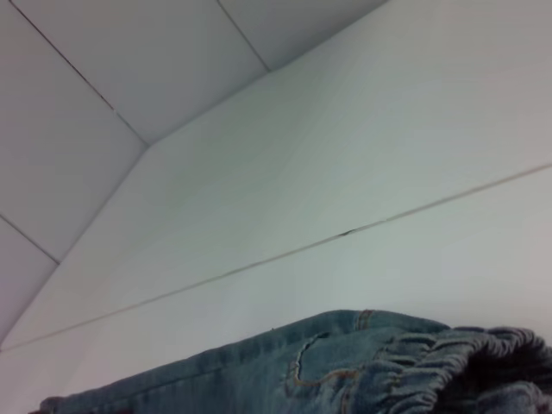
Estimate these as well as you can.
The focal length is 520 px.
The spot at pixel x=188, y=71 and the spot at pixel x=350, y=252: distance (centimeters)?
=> I get 76.1 centimeters.
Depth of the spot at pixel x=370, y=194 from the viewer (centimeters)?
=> Close to 49.0 centimeters.
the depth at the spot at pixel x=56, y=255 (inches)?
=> 39.4 inches from the camera.
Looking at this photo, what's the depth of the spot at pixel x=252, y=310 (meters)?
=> 0.473 meters from the camera.
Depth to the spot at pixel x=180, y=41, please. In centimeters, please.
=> I'd estimate 104.3 centimeters.
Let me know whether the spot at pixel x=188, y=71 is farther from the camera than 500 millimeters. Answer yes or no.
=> Yes.
